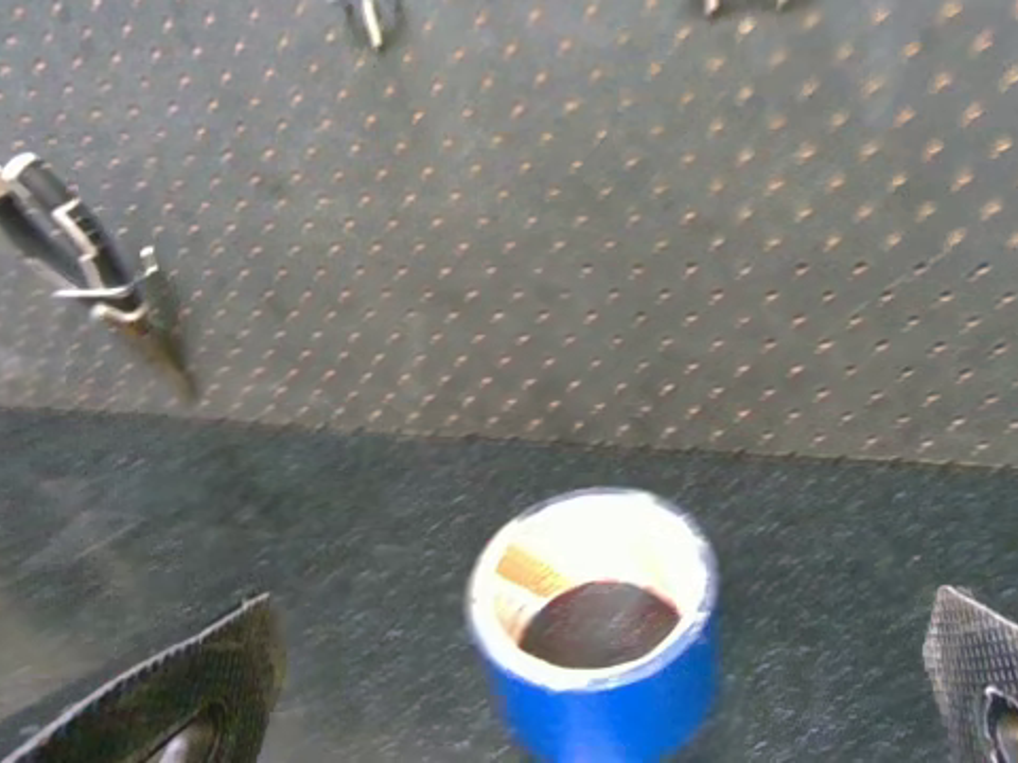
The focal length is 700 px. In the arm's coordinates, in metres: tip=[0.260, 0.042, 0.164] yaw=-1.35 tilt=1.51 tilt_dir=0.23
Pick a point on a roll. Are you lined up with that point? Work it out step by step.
Roll: at (592, 624)
Where the gripper would land if it went straight down: below the picture
Error right in the picture ≈ -0.023 m
Error up in the picture ≈ 0.129 m
Picture right, in the arm's axes = (cos(yaw), sin(yaw)) = (cos(-1.35), sin(-1.35)) = (0.219, -0.976)
Picture up, in the arm's axes = (-sin(yaw), cos(yaw)) = (0.976, 0.219)
Move = error right × picture right + error up × picture up = -0.023 × (0.219, -0.976) + 0.129 × (0.976, 0.219) = (0.121, 0.051) m
New position = tip + move = (0.260, 0.042) + (0.121, 0.051) = (0.381, 0.093) m
Length of the move = √(0.121² + 0.051²) = 0.131 m
Lined up (within 0.02 m)? 0.131 ≥ 0.02, so no
